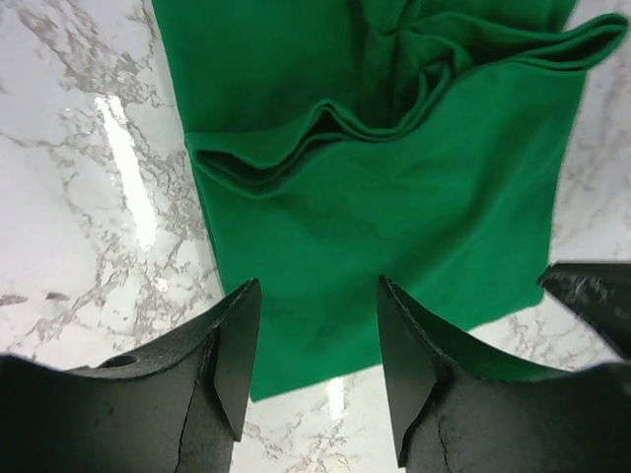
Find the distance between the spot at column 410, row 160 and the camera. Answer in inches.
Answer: That's 7.0 inches.
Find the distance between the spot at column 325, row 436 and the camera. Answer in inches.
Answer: That's 11.6 inches.
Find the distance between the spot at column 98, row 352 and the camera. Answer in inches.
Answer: That's 8.2 inches.
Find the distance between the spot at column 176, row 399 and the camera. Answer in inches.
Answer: That's 2.5 inches.
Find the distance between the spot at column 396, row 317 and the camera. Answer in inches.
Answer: That's 4.2 inches.
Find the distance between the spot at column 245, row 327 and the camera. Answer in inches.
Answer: That's 4.5 inches.
